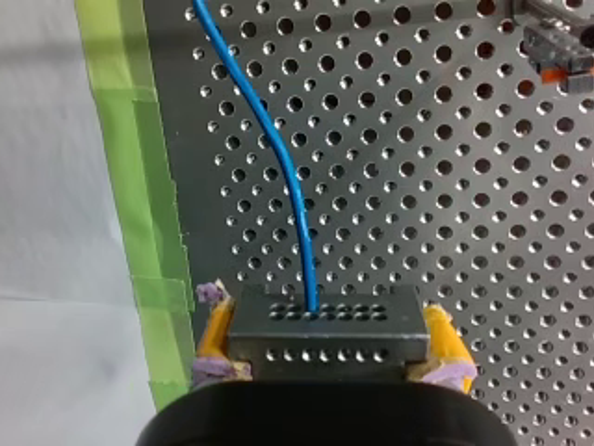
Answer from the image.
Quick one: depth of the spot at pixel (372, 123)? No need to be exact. 31 cm
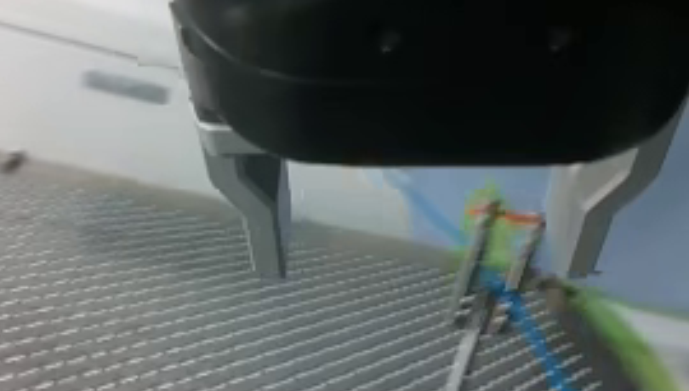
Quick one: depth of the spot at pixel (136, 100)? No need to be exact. 116 cm
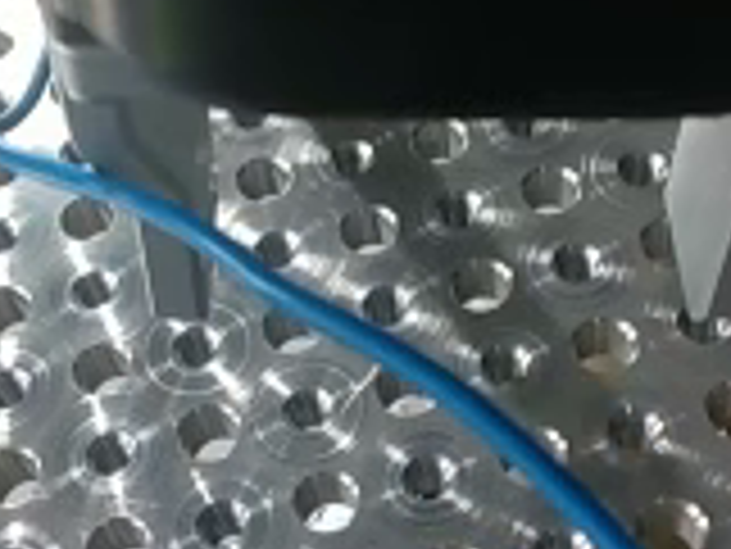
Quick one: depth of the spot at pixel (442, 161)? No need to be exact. 21 cm
